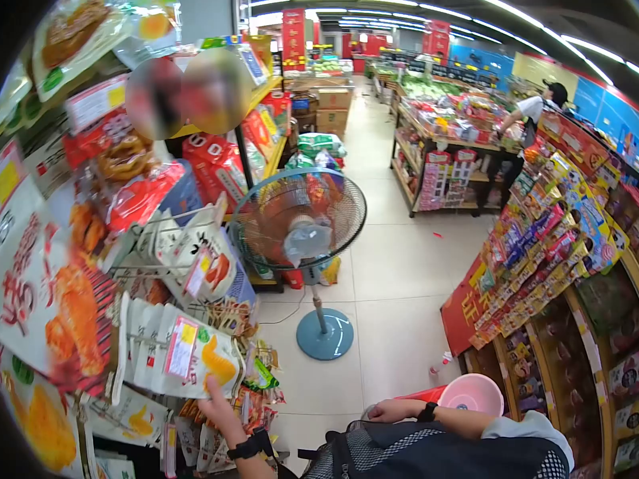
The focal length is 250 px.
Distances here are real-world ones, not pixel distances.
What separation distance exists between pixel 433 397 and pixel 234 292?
114.4 centimetres

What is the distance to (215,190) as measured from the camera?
1.124 m

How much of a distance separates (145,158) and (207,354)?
38.7 centimetres

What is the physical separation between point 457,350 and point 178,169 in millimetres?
1726

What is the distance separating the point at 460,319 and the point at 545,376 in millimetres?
792

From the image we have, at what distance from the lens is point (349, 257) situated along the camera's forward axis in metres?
2.027

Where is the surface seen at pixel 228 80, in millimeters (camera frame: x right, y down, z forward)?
(-478, -795, 987)

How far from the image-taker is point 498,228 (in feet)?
3.019

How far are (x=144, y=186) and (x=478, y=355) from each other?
1.768 m

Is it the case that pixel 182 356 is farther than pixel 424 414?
No

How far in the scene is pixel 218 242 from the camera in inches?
25.52

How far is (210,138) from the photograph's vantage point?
115.1cm

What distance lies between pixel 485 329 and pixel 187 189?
58.02 inches

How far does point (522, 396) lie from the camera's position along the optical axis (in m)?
0.667

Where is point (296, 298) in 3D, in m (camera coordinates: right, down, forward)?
(-0.161, 0.403, 1.666)

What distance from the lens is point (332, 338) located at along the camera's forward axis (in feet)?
5.117

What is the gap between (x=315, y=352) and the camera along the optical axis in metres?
1.419

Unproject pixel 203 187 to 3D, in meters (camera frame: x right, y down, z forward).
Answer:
(-0.582, -0.257, 1.113)

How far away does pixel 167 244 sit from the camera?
0.539 meters
